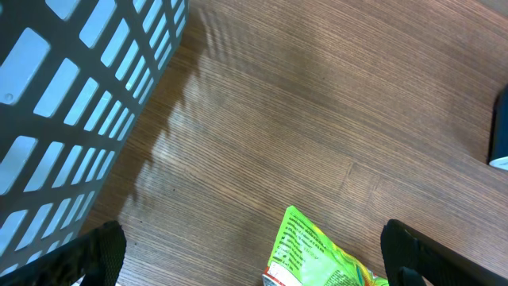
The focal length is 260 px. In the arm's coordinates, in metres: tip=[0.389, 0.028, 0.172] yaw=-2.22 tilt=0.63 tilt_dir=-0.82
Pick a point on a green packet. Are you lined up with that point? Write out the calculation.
Green packet: pixel (307, 262)
Where the gripper would land if lowered straight down: (233, 202)
Error right in the picture ≈ 0.072 m
Error up in the picture ≈ -0.056 m
Picture right, in the arm's axes = (cos(yaw), sin(yaw)) = (cos(-2.22), sin(-2.22)) = (-0.605, -0.797)
Picture up, in the arm's axes = (-sin(yaw), cos(yaw)) = (0.797, -0.605)
Move = error right × picture right + error up × picture up = 0.072 × (-0.605, -0.797) + (-0.056) × (0.797, -0.605) = (-0.088, -0.024) m
Goal = tip + move = (0.389, 0.028) + (-0.088, -0.024) = (0.301, 0.004) m
Distance to move = √((-0.088)² + (-0.024)²) = 0.091 m
Lined up (within 0.02 m)? 0.091 ≥ 0.02, so no
